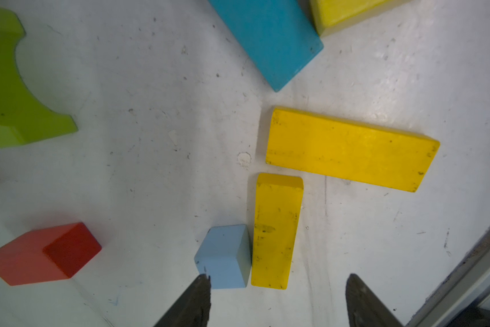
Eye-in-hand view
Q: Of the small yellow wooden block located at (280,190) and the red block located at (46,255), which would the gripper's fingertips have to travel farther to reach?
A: the red block
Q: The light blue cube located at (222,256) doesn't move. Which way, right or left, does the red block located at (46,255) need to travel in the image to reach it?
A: right
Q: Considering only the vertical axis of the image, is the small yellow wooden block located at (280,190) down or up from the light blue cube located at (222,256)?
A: up
